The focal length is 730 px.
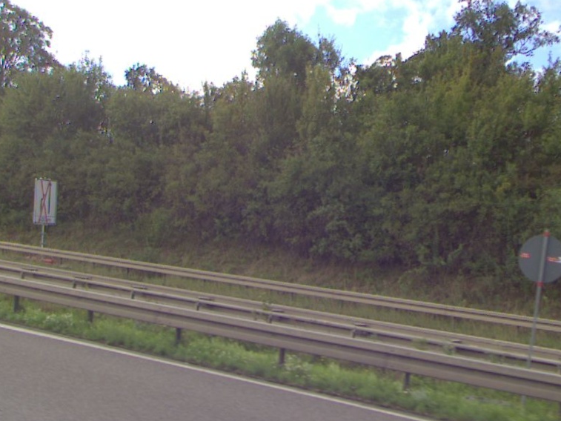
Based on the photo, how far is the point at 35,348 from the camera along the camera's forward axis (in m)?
10.2

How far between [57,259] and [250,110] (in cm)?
1127

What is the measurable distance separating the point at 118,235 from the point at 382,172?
42.7 feet

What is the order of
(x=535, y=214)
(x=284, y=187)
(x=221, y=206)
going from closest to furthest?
(x=535, y=214), (x=284, y=187), (x=221, y=206)

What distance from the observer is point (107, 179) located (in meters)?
33.6

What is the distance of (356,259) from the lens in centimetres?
2911

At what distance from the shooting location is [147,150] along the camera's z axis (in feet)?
123

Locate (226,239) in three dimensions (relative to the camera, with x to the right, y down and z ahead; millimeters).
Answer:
(-2390, 1277, 32127)

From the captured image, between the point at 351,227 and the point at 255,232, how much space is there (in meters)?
4.96

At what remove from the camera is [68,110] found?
45.8 m

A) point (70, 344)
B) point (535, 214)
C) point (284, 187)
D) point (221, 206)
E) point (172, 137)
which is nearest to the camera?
point (70, 344)

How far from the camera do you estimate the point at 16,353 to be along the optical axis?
31.0ft

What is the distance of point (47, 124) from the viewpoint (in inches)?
1672

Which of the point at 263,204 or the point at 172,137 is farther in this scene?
the point at 172,137

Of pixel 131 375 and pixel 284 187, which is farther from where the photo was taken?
pixel 284 187

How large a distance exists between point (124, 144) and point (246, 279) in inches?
528

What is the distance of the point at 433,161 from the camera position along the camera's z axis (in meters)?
30.2

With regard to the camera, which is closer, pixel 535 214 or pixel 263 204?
pixel 535 214

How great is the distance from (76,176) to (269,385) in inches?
1202

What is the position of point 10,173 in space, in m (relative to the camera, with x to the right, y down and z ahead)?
(-14.83, -1.94, 40.31)

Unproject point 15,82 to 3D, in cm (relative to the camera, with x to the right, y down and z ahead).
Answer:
(-1557, -717, 4362)

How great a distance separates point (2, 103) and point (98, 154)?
11.5 m

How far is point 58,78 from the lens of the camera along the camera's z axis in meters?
43.1
